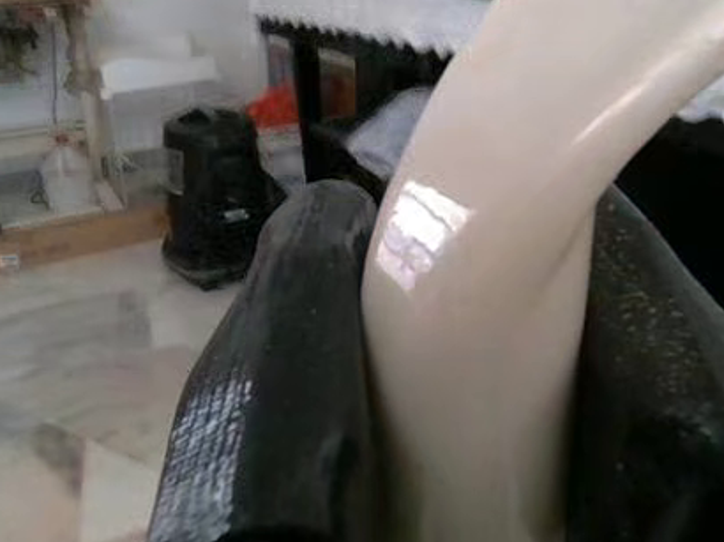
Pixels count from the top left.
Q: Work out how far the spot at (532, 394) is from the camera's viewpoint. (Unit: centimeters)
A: 6.3 centimetres
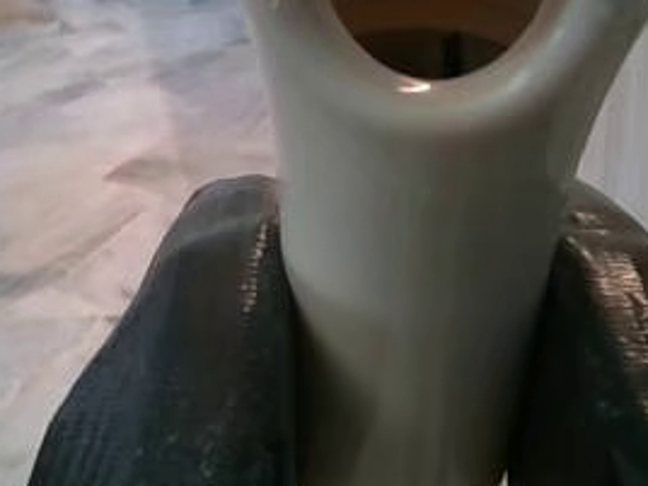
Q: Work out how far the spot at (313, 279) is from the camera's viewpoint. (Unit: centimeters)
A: 7.4 centimetres
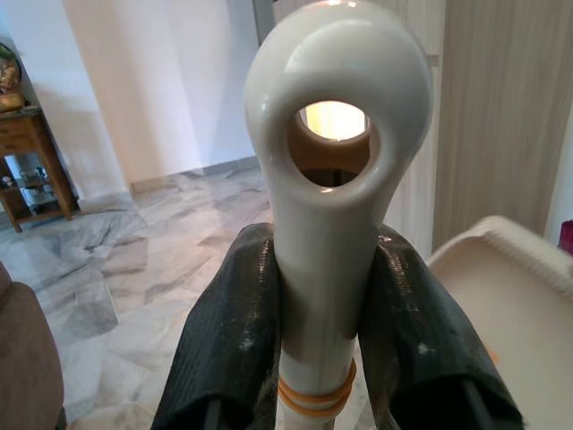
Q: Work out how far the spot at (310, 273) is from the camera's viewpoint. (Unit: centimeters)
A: 7.0 centimetres
